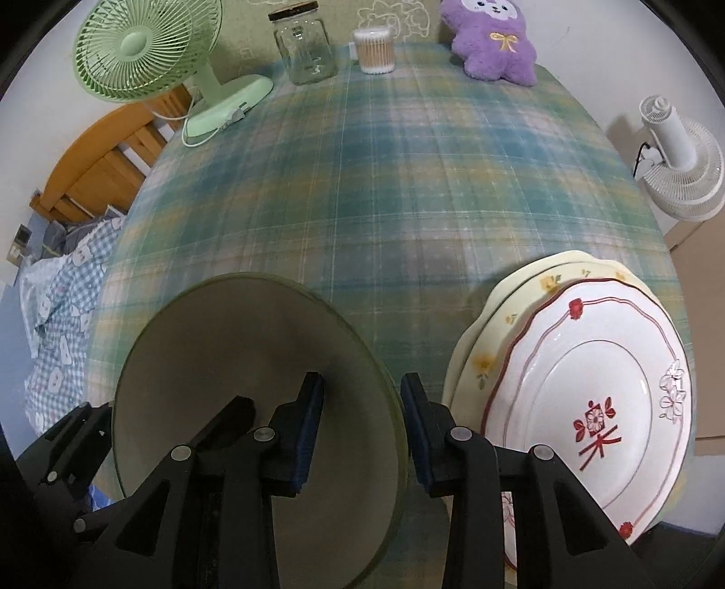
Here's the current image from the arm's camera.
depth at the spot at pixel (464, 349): 134 millimetres.
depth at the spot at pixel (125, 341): 220 millimetres.
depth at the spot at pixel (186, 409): 113 millimetres.
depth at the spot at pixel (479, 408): 115 millimetres.
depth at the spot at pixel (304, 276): 205 millimetres.
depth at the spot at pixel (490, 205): 200 millimetres.
